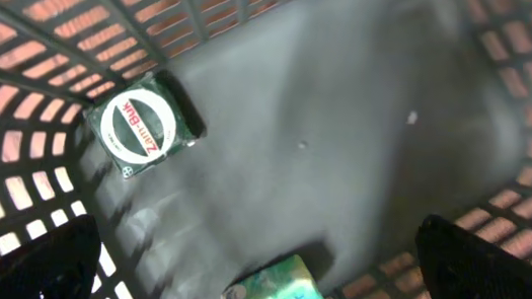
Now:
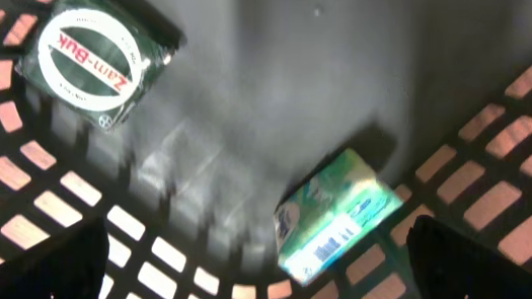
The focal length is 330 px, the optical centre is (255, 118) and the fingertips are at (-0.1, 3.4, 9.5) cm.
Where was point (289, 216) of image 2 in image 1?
[236, 296]
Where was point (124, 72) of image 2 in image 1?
[157, 141]
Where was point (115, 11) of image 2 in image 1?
[169, 100]
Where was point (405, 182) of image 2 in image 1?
[334, 296]
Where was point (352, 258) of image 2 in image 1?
out of view
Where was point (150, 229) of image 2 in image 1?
[119, 272]
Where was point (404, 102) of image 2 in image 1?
[348, 232]
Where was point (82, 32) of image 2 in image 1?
[141, 106]
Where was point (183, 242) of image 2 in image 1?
[139, 294]
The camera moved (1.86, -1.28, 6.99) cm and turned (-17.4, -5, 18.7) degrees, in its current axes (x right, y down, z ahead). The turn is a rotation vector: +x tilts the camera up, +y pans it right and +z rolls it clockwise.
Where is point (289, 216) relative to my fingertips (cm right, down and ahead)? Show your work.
Same point in image 1: (236, 296)
Lens distortion: small
Corrected for the turn = (236, 296) rotated by (17.4, 5, -18.7) degrees = (302, 177)
Disparity in y = 177 − 216 = -39 px
Pixels from centre = 177 − 118 = 59 px
Depth = (focal length × move down − pixels from centre × move ahead) / disparity = (330 × (-1.28) − 59 × 6.99) / (-39) = (-422.4 − 412.41) / (-39) = -834.81 / (-39) = 21.4 cm
Right of the camera = (x − centre x) × depth / focal length = (289 − 255) × 21.4 / 330 = 2.2 cm
Down from the camera = (y − centre y) × depth / focal length = (216 − 118) × 21.4 / 330 = 6.4 cm
Offset = (right, down, depth) − fingertips = (2.2, 6.4, 21.4) − (-0.1, 3.4, 9.5) = (2.3, 3.0, 11.9) cm
Between the fingers? no
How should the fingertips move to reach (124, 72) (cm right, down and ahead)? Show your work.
Same point in image 1: (157, 141)
Lens distortion: small
Corrected for the turn = (157, 141) rotated by (17.4, 5, -18.7) degrees = (183, 67)
Disparity in x = 183 − 124 = 59 px
Pixels from centre = 183 − 255 = -72 px
Depth = (focal length × move right − pixels from centre × move ahead) / disparity = (330 × 1.86 − (-72) × 6.99) / 59 = (613.8 − (-503.28)) / 59 = 1117.08 / 59 = 18.9 cm
Right of the camera = (x − centre x) × depth / focal length = (124 − 255) × 18.9 / 330 = -7.5 cm
Down from the camera = (y − centre y) × depth / focal length = (72 − 118) × 18.9 / 330 = -2.6 cm
Offset = (right, down, depth) − fingertips = (-7.5, -2.6, 18.9) − (-0.1, 3.4, 9.5) = (-7.4, -6.0, 9.4) cm
Between the fingers? no
